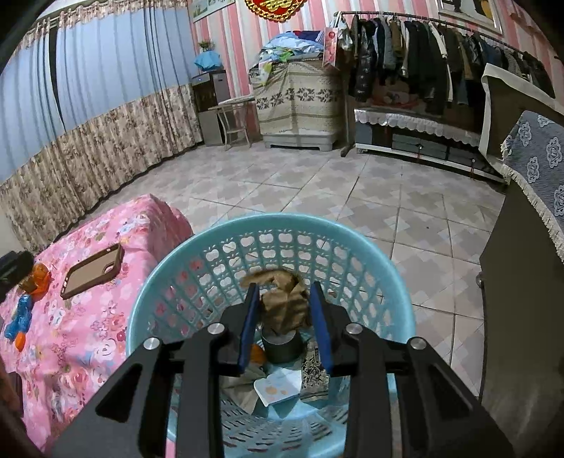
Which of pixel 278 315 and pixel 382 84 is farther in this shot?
pixel 382 84

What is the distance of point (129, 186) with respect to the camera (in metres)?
2.021

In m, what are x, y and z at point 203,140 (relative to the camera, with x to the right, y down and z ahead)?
(-1.152, -1.320, 2.816)

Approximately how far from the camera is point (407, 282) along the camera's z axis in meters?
0.708

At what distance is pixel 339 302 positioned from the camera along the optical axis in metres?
0.263

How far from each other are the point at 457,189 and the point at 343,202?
92.9 centimetres

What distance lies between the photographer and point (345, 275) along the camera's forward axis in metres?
0.235

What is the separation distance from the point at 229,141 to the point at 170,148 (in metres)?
0.811

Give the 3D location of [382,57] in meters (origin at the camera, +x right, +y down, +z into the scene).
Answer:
(0.699, -1.219, 1.035)

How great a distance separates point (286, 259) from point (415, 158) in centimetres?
180.3

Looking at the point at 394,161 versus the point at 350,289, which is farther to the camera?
the point at 394,161

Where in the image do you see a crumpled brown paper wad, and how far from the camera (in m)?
(284, 303), 0.119 m

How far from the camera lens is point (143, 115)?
1939 millimetres

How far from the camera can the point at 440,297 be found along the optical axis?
0.621 m

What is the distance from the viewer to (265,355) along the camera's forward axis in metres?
0.313

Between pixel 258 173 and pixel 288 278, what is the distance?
156.8 cm

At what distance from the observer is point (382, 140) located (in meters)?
1.606

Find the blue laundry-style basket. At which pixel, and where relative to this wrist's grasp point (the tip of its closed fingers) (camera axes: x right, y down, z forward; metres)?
(196, 253), offset (-0.099, -0.011, 0.104)

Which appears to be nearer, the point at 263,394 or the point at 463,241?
the point at 263,394
